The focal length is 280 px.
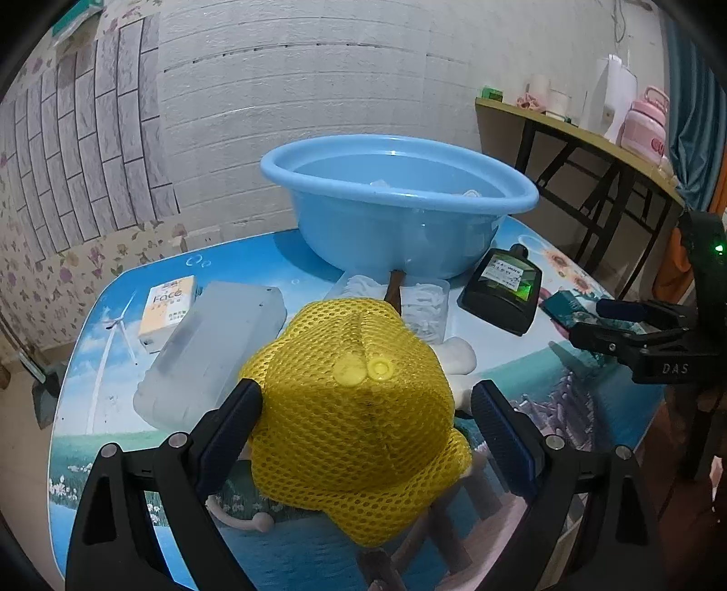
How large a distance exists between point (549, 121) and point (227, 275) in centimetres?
74.4

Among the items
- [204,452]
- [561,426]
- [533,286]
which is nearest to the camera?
[204,452]

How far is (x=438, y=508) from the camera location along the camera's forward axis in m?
0.107

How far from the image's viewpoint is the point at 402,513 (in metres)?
0.082

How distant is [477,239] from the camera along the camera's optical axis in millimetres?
194

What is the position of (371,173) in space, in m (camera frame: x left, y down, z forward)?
(-0.008, -0.167, 0.330)

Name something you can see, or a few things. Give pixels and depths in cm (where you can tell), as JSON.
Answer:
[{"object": "yellow mesh bag", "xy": [354, 409]}, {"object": "frosted plastic case", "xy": [213, 349], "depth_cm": 14.1}, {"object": "blue basin", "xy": [400, 199], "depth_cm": 14.0}, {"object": "small clear box", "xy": [422, 309]}]

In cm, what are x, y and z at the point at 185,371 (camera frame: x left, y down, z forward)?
(10.0, 3.7, 12.8)

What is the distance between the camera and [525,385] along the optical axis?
6.36 inches

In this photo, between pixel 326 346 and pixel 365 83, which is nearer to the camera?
pixel 326 346

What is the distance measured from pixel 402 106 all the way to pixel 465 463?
0.811 meters

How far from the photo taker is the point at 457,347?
14.7 cm

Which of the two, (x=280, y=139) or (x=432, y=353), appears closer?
(x=432, y=353)

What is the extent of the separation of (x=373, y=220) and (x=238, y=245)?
182 mm

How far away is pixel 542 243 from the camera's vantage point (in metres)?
0.328

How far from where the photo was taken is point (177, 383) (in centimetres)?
12.2

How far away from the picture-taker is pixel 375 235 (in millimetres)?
182

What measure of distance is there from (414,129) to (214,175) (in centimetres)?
56.7
